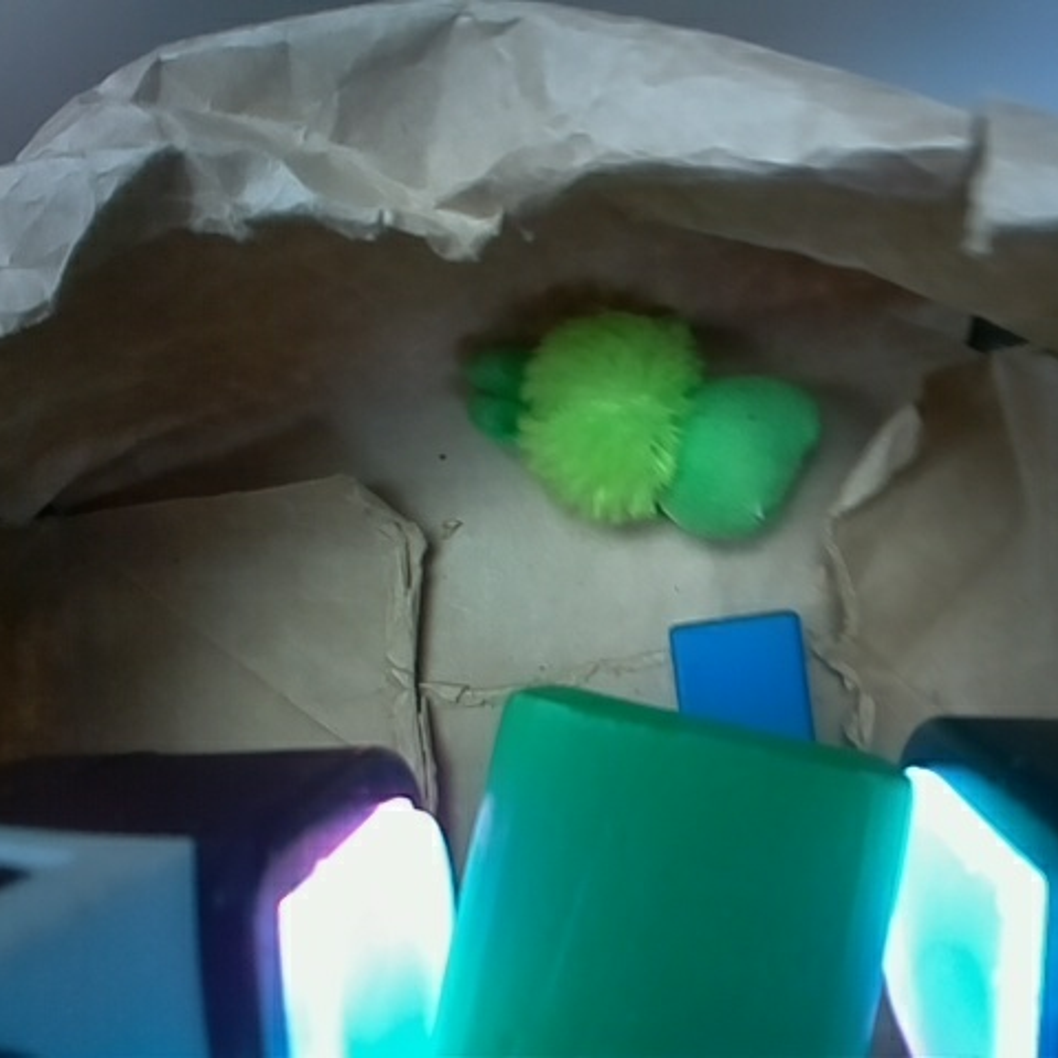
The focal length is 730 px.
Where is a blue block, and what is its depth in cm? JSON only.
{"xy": [741, 666], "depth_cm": 16.4}
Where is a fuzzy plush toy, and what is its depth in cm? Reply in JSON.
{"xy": [613, 417], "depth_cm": 14.8}
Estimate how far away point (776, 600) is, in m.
0.177
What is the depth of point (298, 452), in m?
0.174
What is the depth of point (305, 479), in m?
0.175
